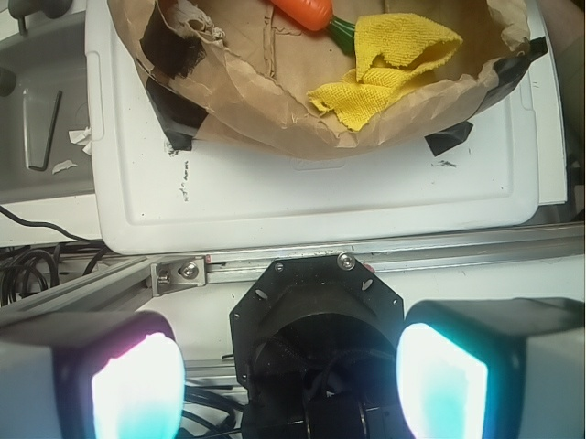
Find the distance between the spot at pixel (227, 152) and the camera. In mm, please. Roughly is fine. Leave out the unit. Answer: 296
